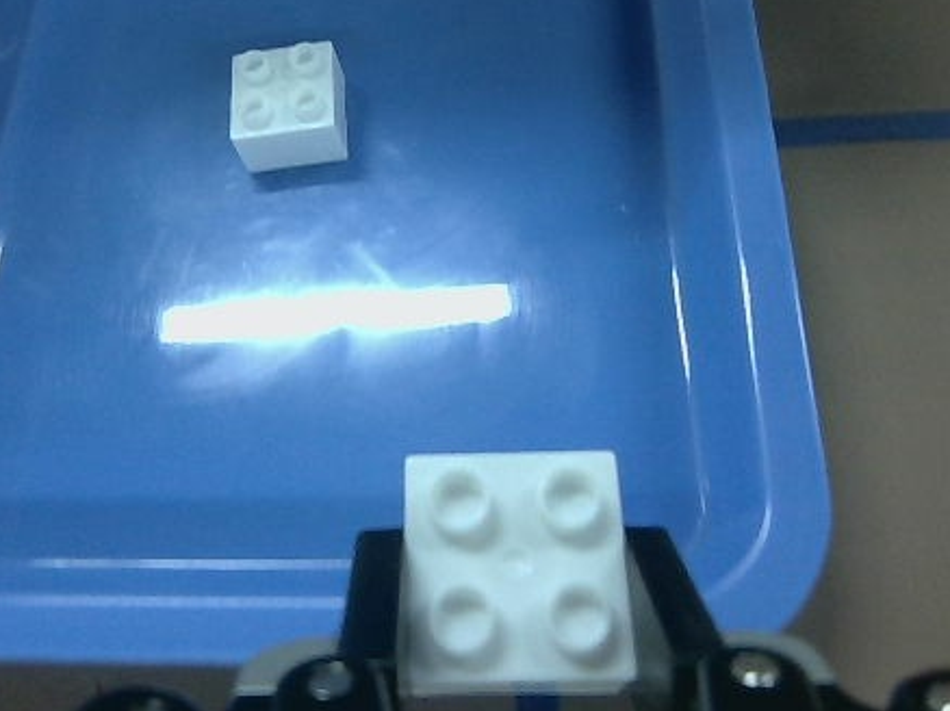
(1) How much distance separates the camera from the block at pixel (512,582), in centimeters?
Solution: Depth: 14.5 cm.
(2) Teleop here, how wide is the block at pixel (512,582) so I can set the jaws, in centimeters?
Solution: Around 3.2 cm, I'd say.
